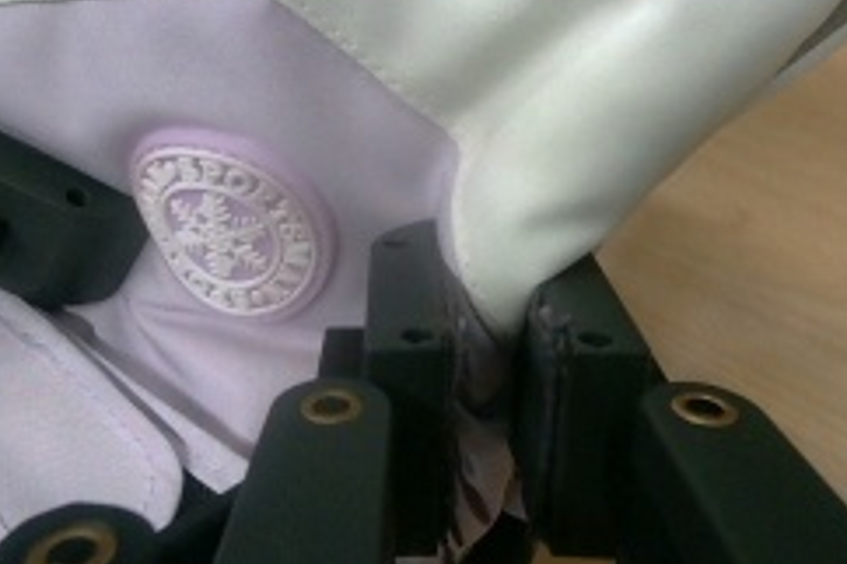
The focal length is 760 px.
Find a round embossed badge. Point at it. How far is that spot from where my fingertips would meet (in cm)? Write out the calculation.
Where the fingertips would meet: at (457, 299), depth ~ 11.2 cm
Round embossed badge: at (236, 218), depth ~ 8.7 cm
Ahead = object depth - fingertip depth = 8.7 - 11.2 = -2.5 cm
Right of the fingertips ~ -2.7 cm
Down from the fingertips ~ -1.1 cm
Straight-line distance = sqrt(ahead**2 + right**2 + down**2) = sqrt((-2.5)**2 + (-2.7)**2 + (-1.1)**2) = 3.8 cm
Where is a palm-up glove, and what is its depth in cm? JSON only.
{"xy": [344, 36], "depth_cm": 8.0}
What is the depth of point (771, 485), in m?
0.059
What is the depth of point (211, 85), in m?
0.083
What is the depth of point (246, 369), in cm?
9.3
